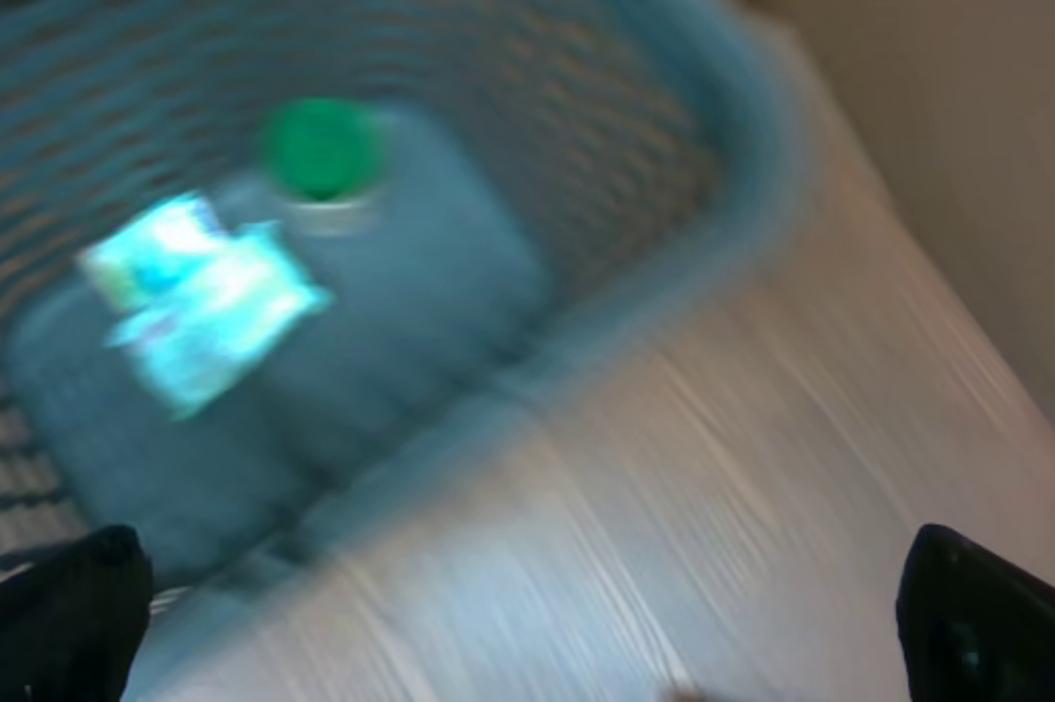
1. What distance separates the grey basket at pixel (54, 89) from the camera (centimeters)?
About 34.3 cm
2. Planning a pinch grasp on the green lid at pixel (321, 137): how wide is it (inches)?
About 2.9 in
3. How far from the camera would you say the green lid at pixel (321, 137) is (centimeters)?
About 42.8 cm
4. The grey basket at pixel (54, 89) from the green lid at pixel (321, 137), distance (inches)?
About 5.7 in
